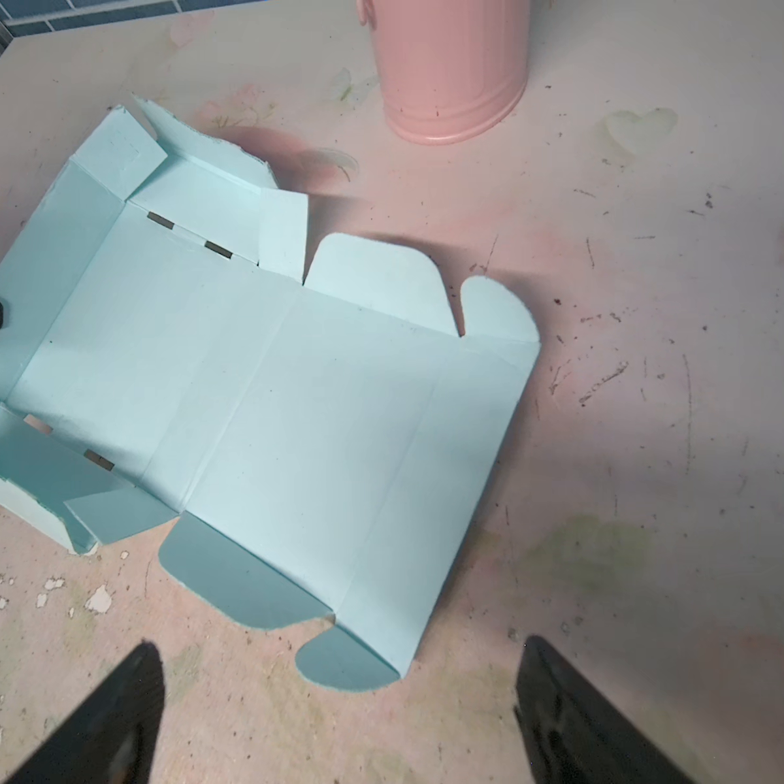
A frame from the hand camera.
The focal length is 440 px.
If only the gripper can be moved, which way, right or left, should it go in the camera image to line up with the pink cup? Right
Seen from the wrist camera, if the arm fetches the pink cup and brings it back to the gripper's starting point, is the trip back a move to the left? Yes
